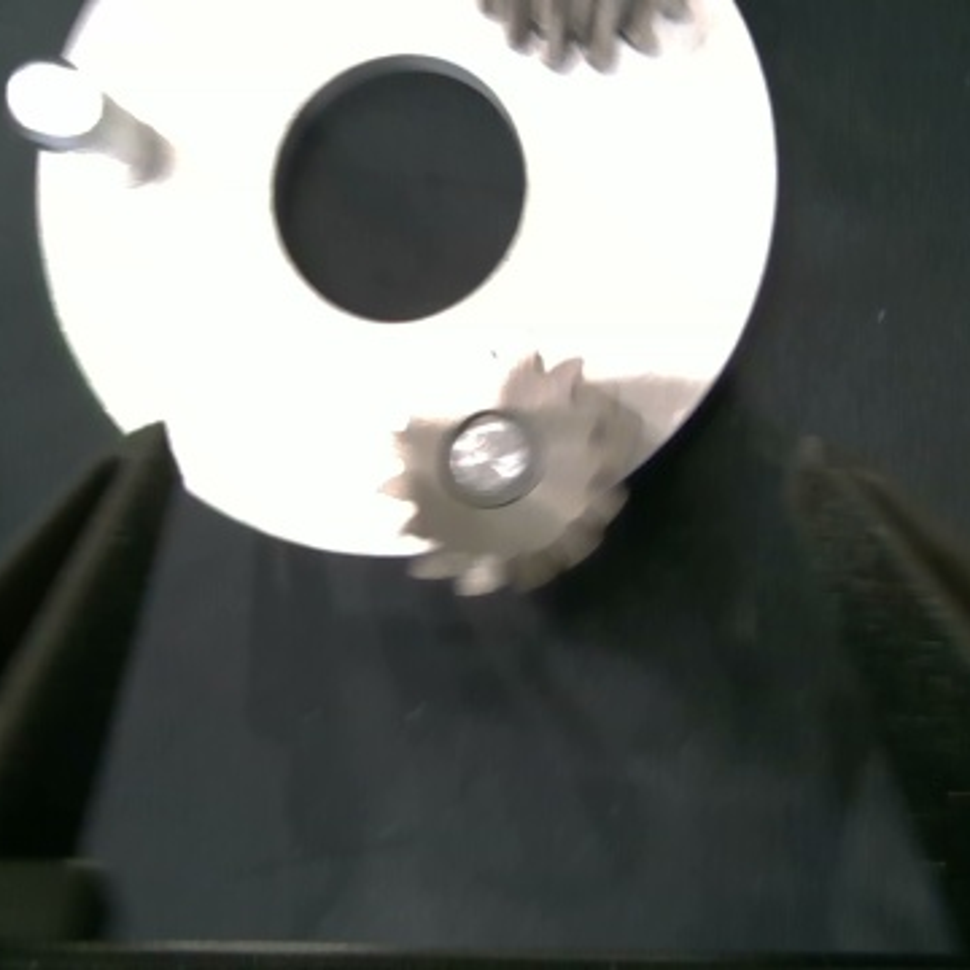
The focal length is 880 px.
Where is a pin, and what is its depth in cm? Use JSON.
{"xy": [491, 456], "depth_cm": 13.5}
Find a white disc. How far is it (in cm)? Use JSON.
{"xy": [683, 243], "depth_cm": 15.9}
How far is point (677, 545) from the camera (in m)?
0.17
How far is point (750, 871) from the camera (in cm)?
17.1
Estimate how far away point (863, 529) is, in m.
0.10
